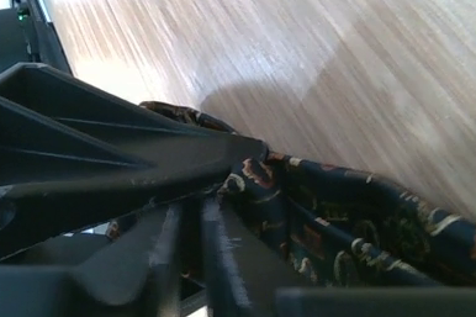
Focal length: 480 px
1. Am I, at my fingertips, closer than 0.032 m to the cloth seen at (x=350, y=228)? (Y/N)
N
